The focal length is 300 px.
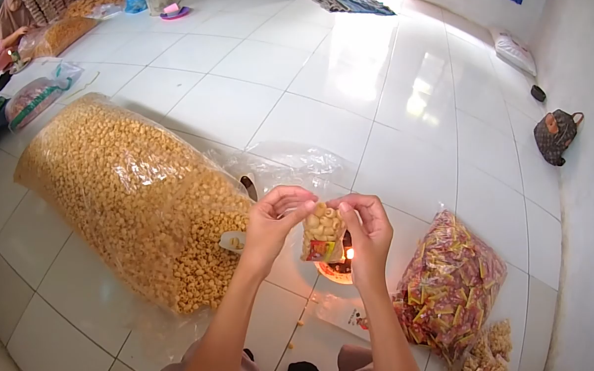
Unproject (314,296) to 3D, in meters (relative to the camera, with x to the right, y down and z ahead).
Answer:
(0.051, 0.293, 0.770)

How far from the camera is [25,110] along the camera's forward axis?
1.090 metres

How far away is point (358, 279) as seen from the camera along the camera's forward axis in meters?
0.342

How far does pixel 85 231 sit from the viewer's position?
64.4cm

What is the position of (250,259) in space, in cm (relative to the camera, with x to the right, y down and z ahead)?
(-5.3, 8.5, 33.9)

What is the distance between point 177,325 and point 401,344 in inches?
20.84

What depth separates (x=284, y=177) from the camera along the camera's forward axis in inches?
34.89

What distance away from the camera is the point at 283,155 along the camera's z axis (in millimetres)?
1049

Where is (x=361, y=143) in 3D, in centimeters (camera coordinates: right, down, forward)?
(26.0, -17.2, 119.5)

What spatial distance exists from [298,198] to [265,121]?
2.786ft

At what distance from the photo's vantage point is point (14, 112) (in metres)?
1.059

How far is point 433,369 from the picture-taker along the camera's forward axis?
0.685 m

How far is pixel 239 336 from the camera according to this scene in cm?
31.2

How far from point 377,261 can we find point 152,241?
1.930 feet

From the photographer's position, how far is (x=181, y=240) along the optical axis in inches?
29.23

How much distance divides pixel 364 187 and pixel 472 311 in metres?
0.524

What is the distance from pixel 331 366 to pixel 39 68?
248.8 cm
